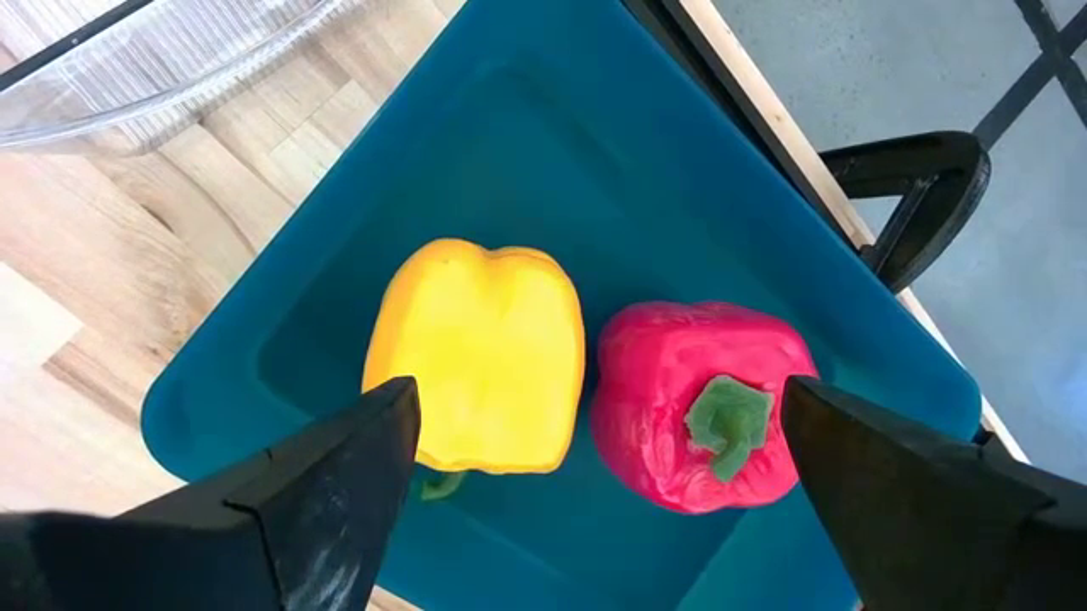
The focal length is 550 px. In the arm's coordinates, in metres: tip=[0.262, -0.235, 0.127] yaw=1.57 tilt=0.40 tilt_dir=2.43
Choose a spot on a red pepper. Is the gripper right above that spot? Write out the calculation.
Red pepper: pixel (697, 408)
Where the gripper would land: (537, 362)
Gap right in the picture ≈ 0.055 m
Gap up in the picture ≈ -0.019 m
Picture right, in the arm's axes = (cos(yaw), sin(yaw)) = (cos(1.57), sin(1.57)) = (0.001, 1.000)
Picture up, in the arm's axes = (-sin(yaw), cos(yaw)) = (-1.000, 0.001)
Move = gap right · picture right + gap up · picture up = 0.055 · (0.001, 1.000) + (-0.019) · (-1.000, 0.001) = (0.019, 0.055) m
New position = tip + move = (0.262, -0.235) + (0.019, 0.055) = (0.281, -0.180) m
Distance to move = √(0.019² + 0.055²) = 0.058 m
Lined up (within 0.02 m)? 0.058 ≥ 0.02, so no
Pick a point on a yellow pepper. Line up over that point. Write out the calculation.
Yellow pepper: pixel (476, 355)
Where the gripper would land: (537, 362)
Gap right in the picture ≈ -0.018 m
Gap up in the picture ≈ 0.002 m
Picture right, in the arm's axes = (cos(yaw), sin(yaw)) = (cos(1.57), sin(1.57)) = (0.001, 1.000)
Picture up, in the arm's axes = (-sin(yaw), cos(yaw)) = (-1.000, 0.001)
Move = gap right · picture right + gap up · picture up = -0.018 · (0.001, 1.000) + 0.002 · (-1.000, 0.001) = (-0.002, -0.018) m
New position = tip + move = (0.262, -0.235) + (-0.002, -0.018) = (0.260, -0.253) m
Distance to move = √((-0.002)² + (-0.018)²) = 0.018 m
Lined up before the move (within 0.02 m)? 0.018 < 0.02, so yes
